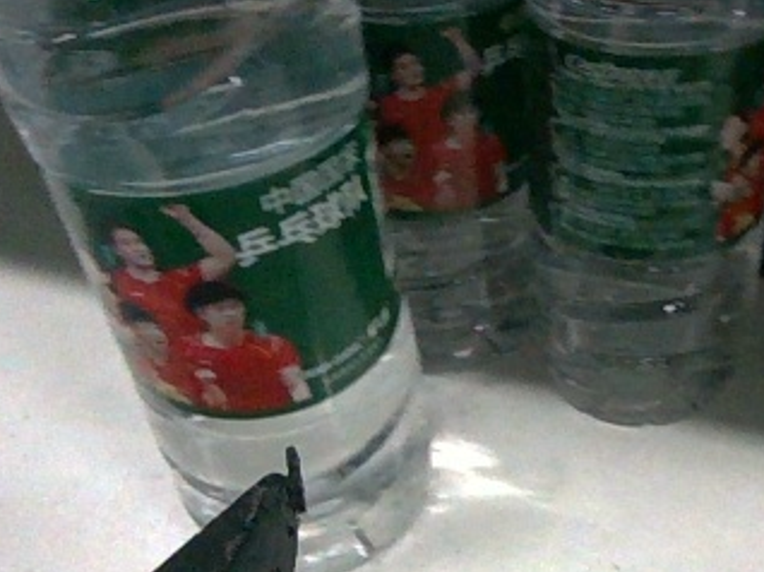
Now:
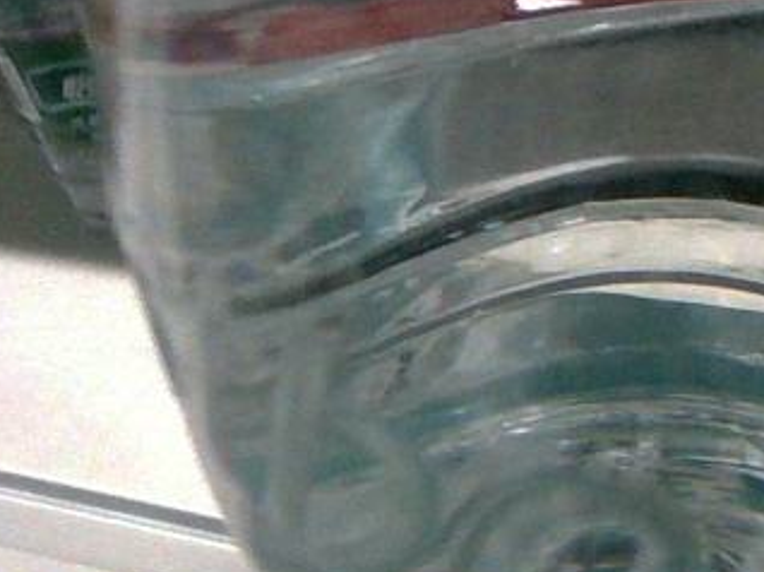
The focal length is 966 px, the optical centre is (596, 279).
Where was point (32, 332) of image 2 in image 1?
out of view
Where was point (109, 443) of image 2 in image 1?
[29, 530]
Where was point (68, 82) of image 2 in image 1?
hidden
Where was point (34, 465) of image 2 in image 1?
out of view
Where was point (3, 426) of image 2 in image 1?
out of view
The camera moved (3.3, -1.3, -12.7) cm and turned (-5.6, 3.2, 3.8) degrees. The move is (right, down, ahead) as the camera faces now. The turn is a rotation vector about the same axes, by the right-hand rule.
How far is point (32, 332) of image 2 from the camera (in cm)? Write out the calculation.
In image 1: out of view, so can't triangulate
Estimated depth ≈ 41.0 cm
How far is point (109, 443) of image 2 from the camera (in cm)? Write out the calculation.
In image 1: (29, 530)
Lens distortion: small
Without the rotation = (29, 530) rotated by (5.6, -3.2, -3.8) degrees = (-17, 477)
Disparity in x = -17 − 109 = -126 px
Pixels from centre = -17 − 596 = -613 px
Depth = (focal length × move right − pixels from centre × move ahead) / disparity = (966 × 3.3 − (-613) × (-12.7)) / (-126) = (3187.8 − 7785.1) / (-126) = -4597.3 / (-126) = 36.5 cm
